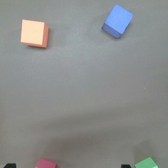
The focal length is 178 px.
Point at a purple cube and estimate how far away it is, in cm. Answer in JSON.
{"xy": [117, 21], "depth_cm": 47.3}
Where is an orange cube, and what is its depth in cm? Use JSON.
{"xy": [34, 33], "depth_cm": 47.8}
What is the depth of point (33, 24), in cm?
47.4
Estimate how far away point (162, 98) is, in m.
0.567
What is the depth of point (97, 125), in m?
0.582
